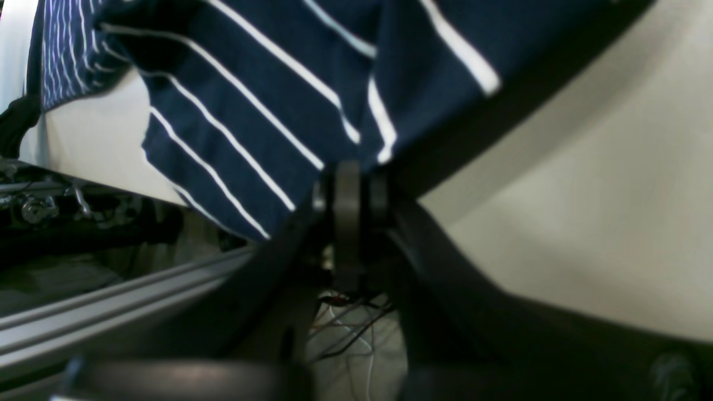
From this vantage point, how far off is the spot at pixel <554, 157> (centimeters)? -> 9.1cm.
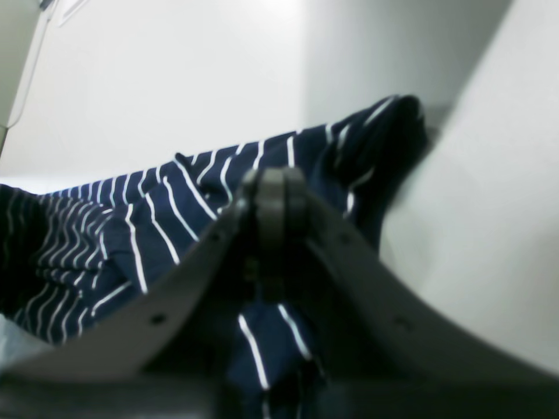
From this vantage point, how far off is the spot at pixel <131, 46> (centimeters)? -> 41.1cm.
